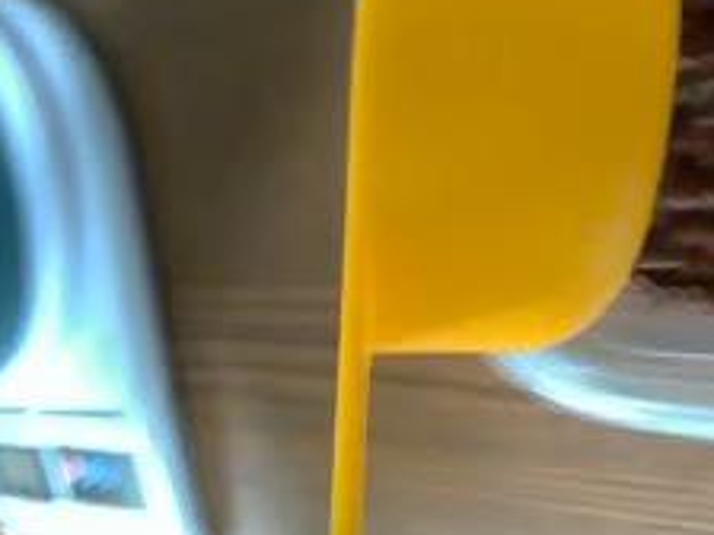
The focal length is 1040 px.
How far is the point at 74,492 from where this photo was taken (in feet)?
1.336

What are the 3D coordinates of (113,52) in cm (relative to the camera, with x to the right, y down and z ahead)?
(-8.8, -7.8, 37.2)

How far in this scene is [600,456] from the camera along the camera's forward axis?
0.243 meters

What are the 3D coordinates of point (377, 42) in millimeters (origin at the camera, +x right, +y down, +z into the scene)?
(2, -21, 97)

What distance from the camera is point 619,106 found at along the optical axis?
0.103m

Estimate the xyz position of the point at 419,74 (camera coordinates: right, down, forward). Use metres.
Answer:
(0.006, -0.018, 0.098)

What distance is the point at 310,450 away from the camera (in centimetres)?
32.4

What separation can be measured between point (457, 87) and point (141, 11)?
27.9cm

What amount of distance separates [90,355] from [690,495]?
0.220 meters

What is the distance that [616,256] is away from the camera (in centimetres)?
10.6

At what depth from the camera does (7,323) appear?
35.4cm

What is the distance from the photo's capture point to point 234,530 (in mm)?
362

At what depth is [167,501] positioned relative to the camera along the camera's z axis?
0.360m

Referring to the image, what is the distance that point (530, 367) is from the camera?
0.525ft
